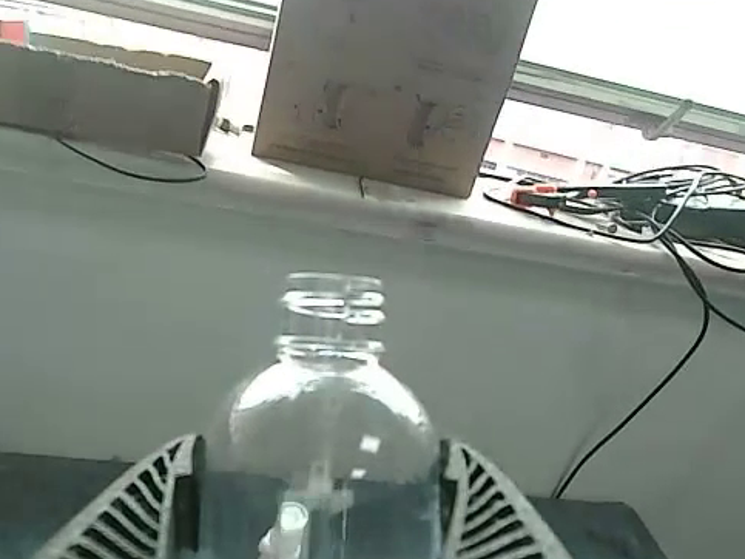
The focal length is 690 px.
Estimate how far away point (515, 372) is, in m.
0.617
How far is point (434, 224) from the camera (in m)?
0.522
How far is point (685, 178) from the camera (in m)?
0.584
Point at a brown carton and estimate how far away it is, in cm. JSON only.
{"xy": [403, 68], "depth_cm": 50.2}
